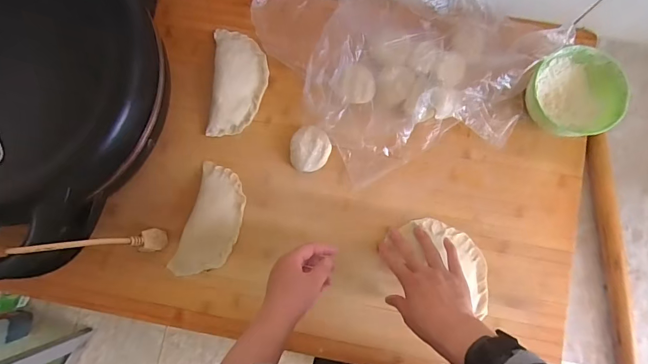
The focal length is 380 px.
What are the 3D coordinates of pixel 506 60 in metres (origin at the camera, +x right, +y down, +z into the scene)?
(0.267, -0.178, 0.560)

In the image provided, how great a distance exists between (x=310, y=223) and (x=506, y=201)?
29.8cm

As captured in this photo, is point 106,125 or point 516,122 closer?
point 106,125

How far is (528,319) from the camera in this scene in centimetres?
54.8

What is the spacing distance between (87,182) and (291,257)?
0.272 metres

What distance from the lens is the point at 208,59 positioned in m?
0.611

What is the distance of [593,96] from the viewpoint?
0.551m

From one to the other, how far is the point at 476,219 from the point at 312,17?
406 millimetres

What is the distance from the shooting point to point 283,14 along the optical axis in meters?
0.615

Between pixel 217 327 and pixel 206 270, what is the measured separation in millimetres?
87

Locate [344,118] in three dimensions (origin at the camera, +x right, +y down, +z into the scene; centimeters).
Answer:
(3.0, -9.4, 56.7)

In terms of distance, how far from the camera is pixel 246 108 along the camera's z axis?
1.927 ft

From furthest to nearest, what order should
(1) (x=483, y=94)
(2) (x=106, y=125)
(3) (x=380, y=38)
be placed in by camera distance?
1. (3) (x=380, y=38)
2. (1) (x=483, y=94)
3. (2) (x=106, y=125)

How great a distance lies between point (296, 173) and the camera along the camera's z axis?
57.1 cm

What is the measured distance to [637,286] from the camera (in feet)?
1.886

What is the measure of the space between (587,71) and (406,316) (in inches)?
17.31

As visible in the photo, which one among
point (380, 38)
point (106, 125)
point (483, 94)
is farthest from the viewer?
point (380, 38)

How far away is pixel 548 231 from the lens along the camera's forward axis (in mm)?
568

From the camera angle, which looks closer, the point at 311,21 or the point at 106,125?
the point at 106,125

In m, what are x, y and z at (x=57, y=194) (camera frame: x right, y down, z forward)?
(-0.324, 0.015, 0.462)

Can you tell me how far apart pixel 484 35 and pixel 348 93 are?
0.225 m

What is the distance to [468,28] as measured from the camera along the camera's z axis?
0.586m

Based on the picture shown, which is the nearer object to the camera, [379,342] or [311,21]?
[379,342]
